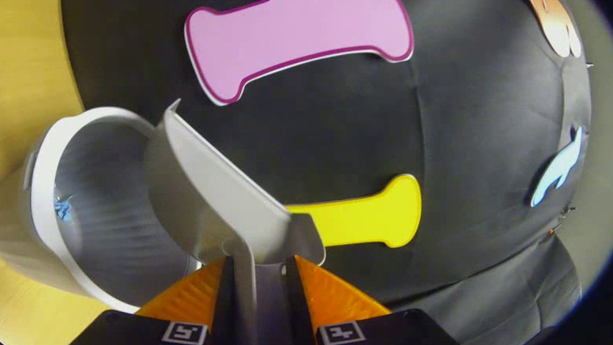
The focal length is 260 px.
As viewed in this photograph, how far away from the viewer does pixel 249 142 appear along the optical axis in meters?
0.331

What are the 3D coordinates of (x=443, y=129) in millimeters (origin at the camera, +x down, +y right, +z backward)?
(-62, 196, -316)

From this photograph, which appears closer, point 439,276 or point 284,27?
point 284,27

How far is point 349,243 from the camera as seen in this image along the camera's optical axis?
15.77 inches

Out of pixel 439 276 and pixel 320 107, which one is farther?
pixel 439 276

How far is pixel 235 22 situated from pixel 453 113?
324 mm

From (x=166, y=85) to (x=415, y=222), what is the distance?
17.84 inches

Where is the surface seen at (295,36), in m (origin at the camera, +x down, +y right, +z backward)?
(-0.185, -0.007, -0.265)

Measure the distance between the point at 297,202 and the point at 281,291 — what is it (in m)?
0.253

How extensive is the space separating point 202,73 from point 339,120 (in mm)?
193

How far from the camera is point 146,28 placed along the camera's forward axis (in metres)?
0.260

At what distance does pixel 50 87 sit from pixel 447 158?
619mm

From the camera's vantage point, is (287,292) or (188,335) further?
(287,292)

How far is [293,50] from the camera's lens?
273mm

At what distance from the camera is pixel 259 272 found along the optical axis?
130 mm

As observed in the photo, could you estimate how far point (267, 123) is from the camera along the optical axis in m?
0.318

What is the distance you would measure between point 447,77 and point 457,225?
28.3cm

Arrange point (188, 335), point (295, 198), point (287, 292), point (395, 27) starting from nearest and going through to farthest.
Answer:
point (188, 335) < point (287, 292) < point (395, 27) < point (295, 198)

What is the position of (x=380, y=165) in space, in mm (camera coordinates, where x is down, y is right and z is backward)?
(-10, 103, -338)

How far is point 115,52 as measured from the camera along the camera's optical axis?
27.4cm

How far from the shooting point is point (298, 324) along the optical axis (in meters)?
0.080

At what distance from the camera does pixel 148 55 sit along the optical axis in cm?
28.0

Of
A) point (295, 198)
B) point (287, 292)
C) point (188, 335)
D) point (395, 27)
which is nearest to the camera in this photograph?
point (188, 335)
